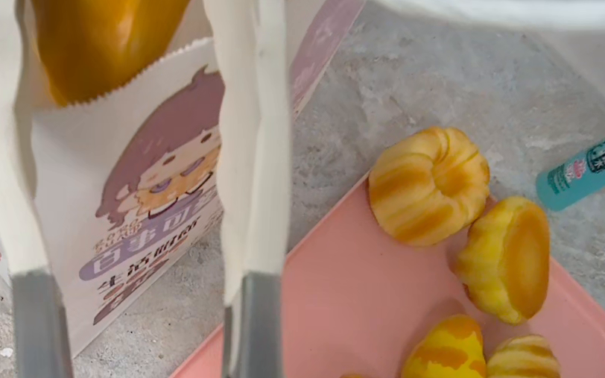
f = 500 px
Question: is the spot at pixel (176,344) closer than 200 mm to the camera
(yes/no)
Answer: No.

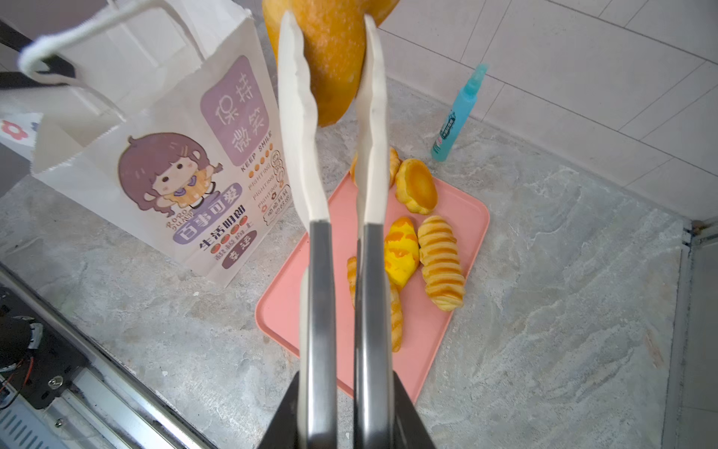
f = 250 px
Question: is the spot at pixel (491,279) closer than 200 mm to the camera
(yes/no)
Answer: No.

